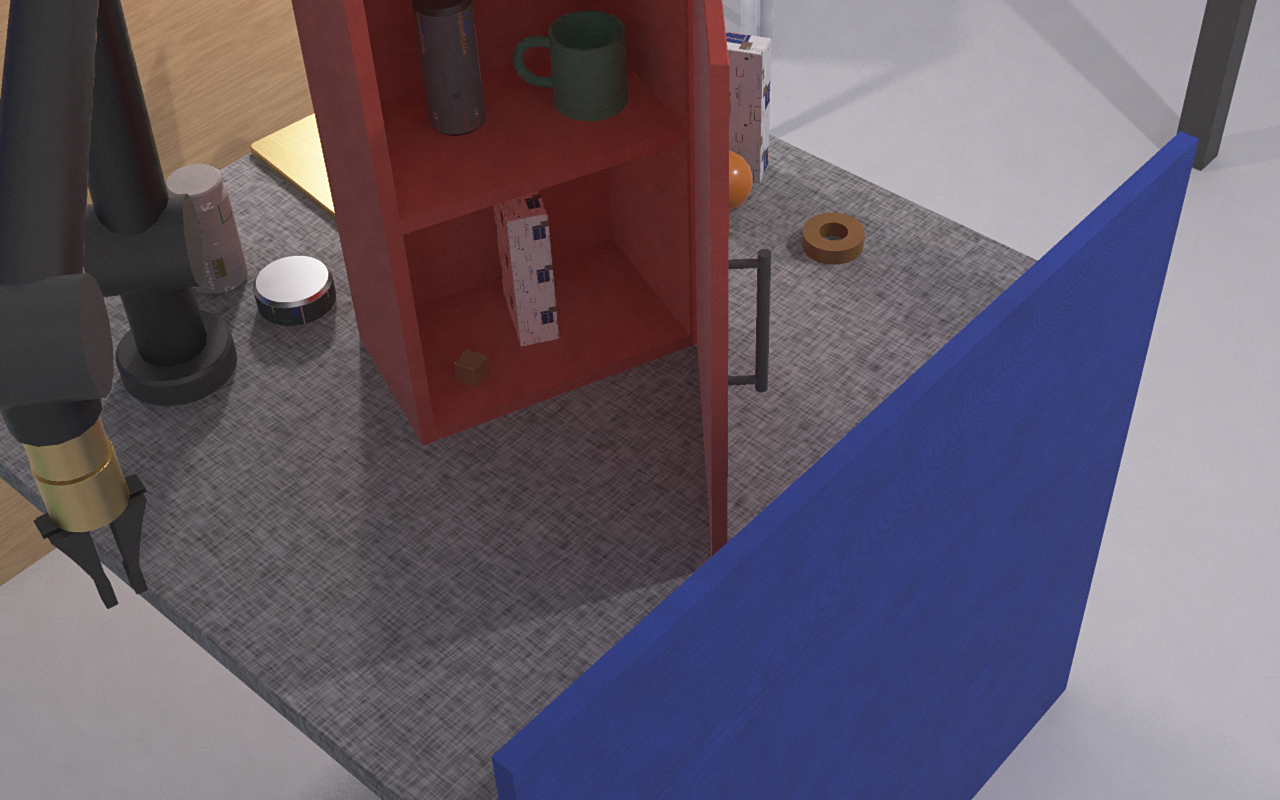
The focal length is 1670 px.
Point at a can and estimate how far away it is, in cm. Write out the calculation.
Location: (450, 65)
Edges: (422, 69), (479, 62)
Size in pixels = √((479 - 422)² + (69 - 62)²) = 57 px
Real size ≈ 5.1 cm
Depth = focal length · real size / size in pixels = 1670 · 5.1 / 57 = 149.4 cm
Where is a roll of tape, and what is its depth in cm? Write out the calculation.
Location: (830, 247)
Edges: (802, 238), (863, 238)
Size in pixels = 863 - 802 = 61 px
Real size ≈ 6.7 cm
Depth = focal length · real size / size in pixels = 1670 · 6.7 / 61 = 183.4 cm
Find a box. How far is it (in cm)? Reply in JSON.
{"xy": [527, 267], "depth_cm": 165.9}
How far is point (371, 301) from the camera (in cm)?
163.7
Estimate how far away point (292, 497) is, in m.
1.608
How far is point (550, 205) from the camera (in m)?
1.778
